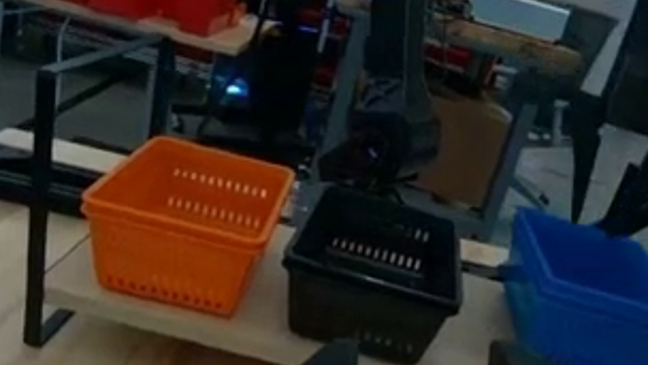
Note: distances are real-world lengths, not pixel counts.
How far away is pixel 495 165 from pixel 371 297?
216.7cm

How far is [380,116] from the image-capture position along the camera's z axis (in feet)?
1.927

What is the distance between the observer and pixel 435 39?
2.159 metres

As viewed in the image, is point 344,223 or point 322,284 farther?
point 344,223

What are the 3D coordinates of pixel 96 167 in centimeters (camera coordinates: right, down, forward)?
(-22.9, -1.3, 72.3)

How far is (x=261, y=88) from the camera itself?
11.200 ft

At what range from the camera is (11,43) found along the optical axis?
13.300 ft

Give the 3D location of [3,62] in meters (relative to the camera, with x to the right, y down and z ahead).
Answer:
(-1.754, -0.644, 3.996)

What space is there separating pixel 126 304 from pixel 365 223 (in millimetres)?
203

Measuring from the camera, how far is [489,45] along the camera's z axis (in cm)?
213.9

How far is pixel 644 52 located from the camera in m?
0.461

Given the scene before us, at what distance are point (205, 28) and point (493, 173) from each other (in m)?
1.114

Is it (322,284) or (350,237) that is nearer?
(322,284)

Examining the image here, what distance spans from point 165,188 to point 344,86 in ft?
5.721

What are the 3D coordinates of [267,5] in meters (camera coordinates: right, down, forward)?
(-0.195, -0.624, 2.557)

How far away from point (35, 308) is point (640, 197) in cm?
43.5

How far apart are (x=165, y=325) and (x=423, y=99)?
0.969 ft

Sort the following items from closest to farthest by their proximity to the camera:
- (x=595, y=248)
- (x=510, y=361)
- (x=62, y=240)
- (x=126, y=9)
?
(x=510, y=361)
(x=595, y=248)
(x=62, y=240)
(x=126, y=9)

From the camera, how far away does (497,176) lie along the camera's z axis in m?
2.454

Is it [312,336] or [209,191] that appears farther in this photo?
[209,191]

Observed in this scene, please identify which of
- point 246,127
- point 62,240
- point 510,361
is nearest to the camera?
point 510,361

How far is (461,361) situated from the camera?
0.468m

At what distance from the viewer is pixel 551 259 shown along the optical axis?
1.820ft
